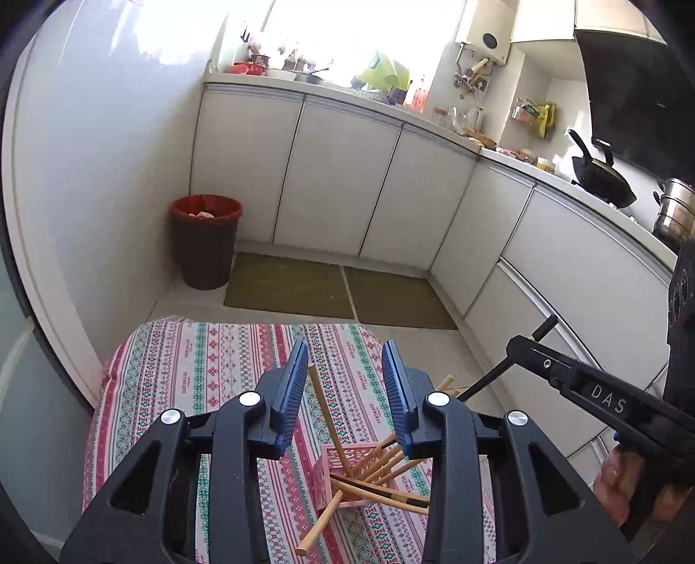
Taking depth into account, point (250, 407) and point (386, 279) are 1.291 metres apart.
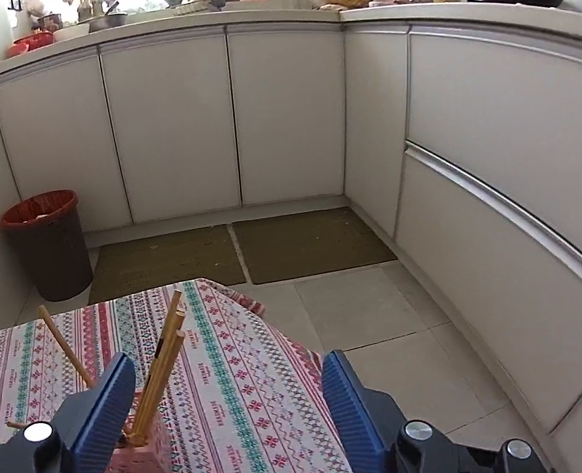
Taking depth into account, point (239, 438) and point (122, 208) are 1.038 metres apart.
